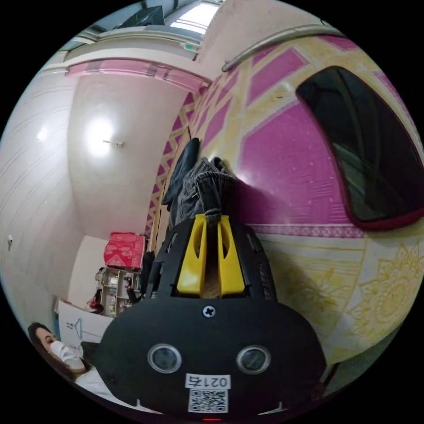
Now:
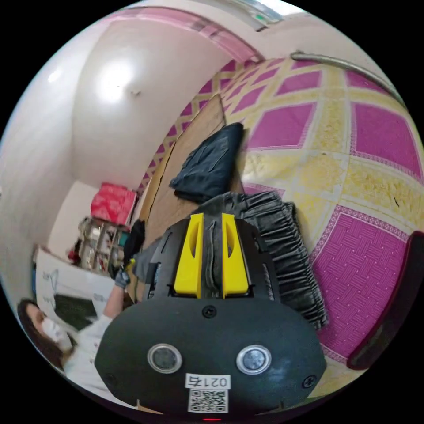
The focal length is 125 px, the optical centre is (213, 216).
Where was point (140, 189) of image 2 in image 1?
[147, 232]
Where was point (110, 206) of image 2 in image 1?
[122, 253]
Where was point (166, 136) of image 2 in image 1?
[157, 176]
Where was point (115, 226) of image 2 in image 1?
[131, 271]
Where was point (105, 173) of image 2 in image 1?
[111, 223]
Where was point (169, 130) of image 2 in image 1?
[158, 170]
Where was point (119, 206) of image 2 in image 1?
[130, 251]
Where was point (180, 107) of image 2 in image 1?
[161, 147]
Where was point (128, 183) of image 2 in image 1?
[135, 228]
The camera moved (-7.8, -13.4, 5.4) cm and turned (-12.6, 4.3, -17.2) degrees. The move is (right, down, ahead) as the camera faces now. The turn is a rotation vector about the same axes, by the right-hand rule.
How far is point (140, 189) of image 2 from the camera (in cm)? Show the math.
Same point in image 1: (147, 232)
Lens distortion: too large to triangulate
Depth ~ 282.8 cm
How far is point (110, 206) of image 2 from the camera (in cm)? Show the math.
Same point in image 1: (122, 253)
Lens distortion: too large to triangulate
Depth ~ 239.1 cm
